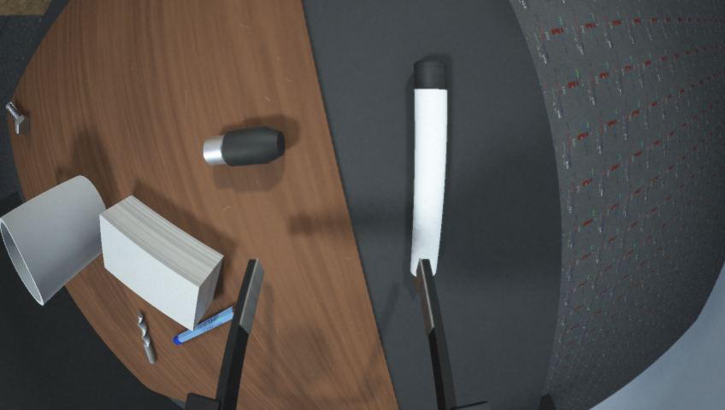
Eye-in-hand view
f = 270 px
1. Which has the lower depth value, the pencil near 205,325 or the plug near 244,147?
the plug
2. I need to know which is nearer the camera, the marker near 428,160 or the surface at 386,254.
the marker near 428,160
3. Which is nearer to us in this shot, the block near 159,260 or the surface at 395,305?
the block near 159,260
